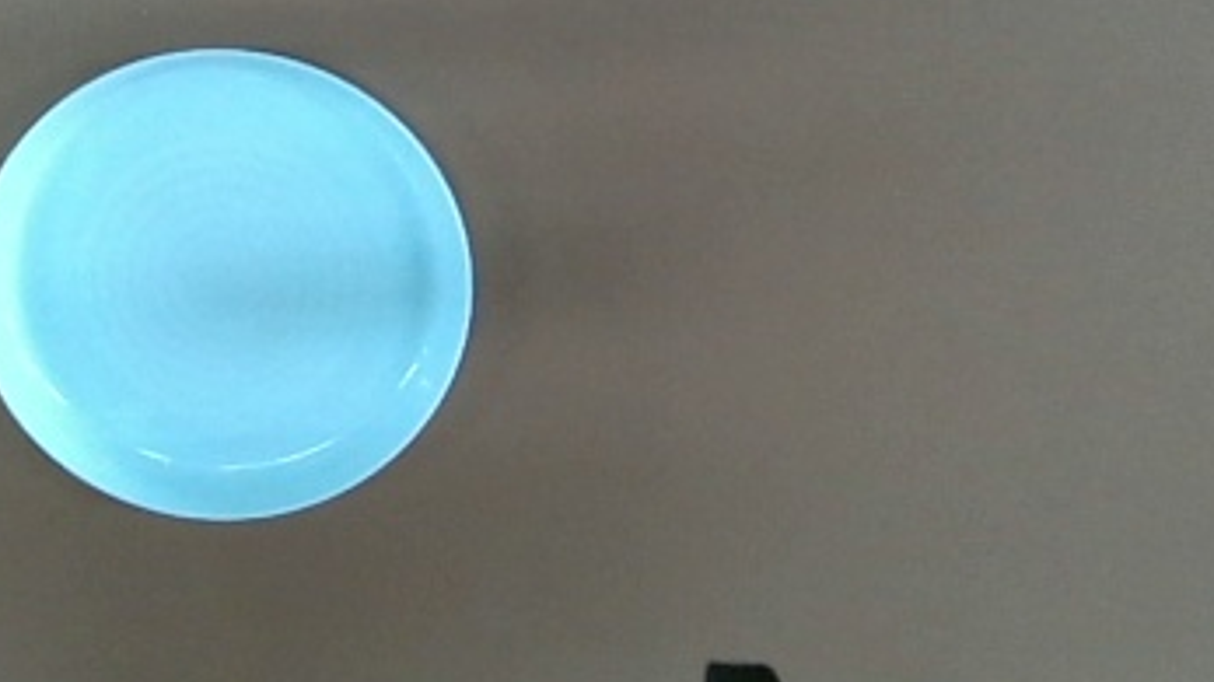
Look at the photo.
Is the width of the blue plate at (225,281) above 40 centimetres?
no
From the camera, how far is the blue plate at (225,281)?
0.520 metres
